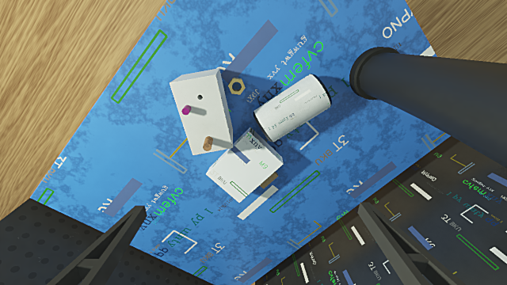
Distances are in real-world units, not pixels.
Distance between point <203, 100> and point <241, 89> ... 8.7 centimeters
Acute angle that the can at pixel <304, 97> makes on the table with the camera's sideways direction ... 33°
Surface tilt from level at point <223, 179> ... 11°
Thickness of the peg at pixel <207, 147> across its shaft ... 1.3 centimeters
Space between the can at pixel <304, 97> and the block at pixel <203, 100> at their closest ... 4.2 centimeters
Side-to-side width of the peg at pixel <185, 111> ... 1.1 centimeters
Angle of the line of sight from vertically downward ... 26°
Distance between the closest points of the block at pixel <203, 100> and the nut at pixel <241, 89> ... 0.9 centimeters
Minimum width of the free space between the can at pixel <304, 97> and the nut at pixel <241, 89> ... 3.7 centimeters
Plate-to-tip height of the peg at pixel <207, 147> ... 2.7 centimeters
